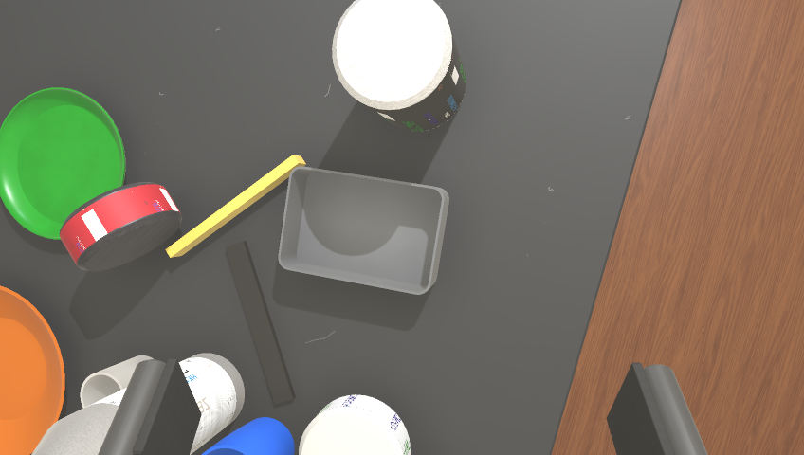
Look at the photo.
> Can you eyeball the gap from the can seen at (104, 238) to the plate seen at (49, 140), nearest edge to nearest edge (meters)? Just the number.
0.009
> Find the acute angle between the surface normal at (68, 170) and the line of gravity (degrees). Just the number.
0
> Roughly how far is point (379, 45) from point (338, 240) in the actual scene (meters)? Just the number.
0.175
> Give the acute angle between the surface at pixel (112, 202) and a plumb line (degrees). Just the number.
54
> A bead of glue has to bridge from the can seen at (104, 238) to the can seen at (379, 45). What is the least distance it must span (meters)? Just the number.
0.178
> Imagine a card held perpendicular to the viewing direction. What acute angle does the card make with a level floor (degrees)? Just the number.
11
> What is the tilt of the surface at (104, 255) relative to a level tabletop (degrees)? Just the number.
90
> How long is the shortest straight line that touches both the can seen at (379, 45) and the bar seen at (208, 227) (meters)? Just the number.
0.076
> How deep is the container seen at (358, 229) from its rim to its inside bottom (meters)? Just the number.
0.033
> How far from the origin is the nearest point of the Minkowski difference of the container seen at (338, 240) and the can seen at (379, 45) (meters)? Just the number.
0.040
